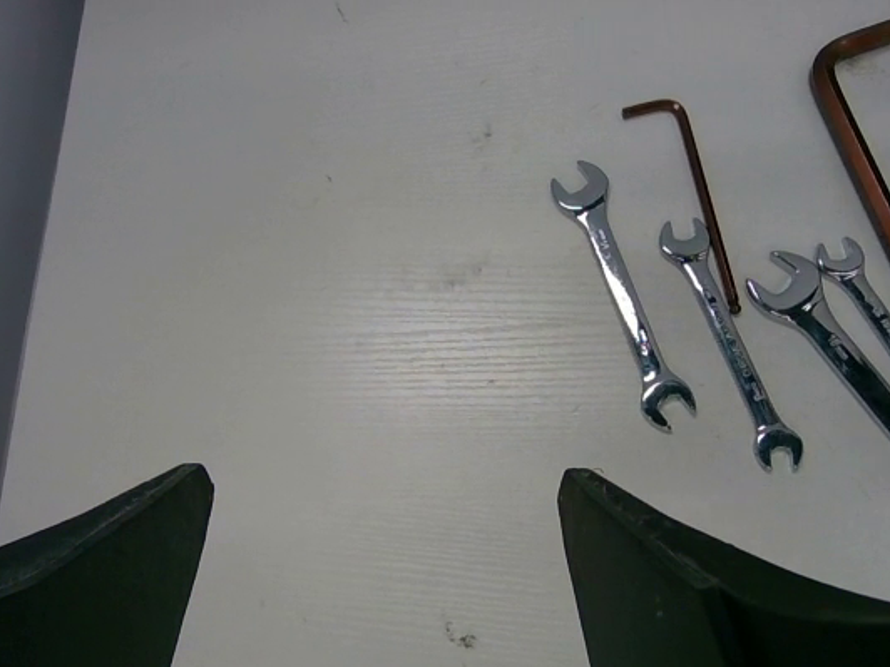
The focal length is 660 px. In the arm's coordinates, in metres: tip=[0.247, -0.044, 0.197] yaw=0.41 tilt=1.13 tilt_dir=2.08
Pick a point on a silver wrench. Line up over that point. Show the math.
Silver wrench: pixel (586, 204)
Where the gripper would land: (467, 526)
Gap right in the picture ≈ 0.066 m
Gap up in the picture ≈ 0.167 m
Picture right, in the arm's axes = (cos(yaw), sin(yaw)) = (cos(0.41), sin(0.41)) = (0.917, 0.399)
Picture up, in the arm's axes = (-sin(yaw), cos(yaw)) = (-0.399, 0.917)
Move = gap right · picture right + gap up · picture up = 0.066 · (0.917, 0.399) + 0.167 · (-0.399, 0.917) = (-0.006, 0.179) m
Goal = tip + move = (0.247, -0.044) + (-0.006, 0.179) = (0.241, 0.135) m
Length of the move = √((-0.006)² + 0.179²) = 0.179 m
Lined up before the move (within 0.02 m)? 0.179 ≥ 0.02, so no
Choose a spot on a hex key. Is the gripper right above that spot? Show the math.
Hex key: pixel (664, 104)
Where the gripper would land: (467, 526)
Gap right in the picture ≈ 0.110 m
Gap up in the picture ≈ 0.221 m
Picture right, in the arm's axes = (cos(yaw), sin(yaw)) = (cos(0.41), sin(0.41)) = (0.917, 0.399)
Picture up, in the arm's axes = (-sin(yaw), cos(yaw)) = (-0.399, 0.917)
Move = gap right · picture right + gap up · picture up = 0.110 · (0.917, 0.399) + 0.221 · (-0.399, 0.917) = (0.013, 0.247) m
Goal = tip + move = (0.247, -0.044) + (0.013, 0.247) = (0.260, 0.203) m
Length of the move = √(0.013² + 0.247²) = 0.247 m
Lined up (within 0.02 m)? 0.247 ≥ 0.02, so no
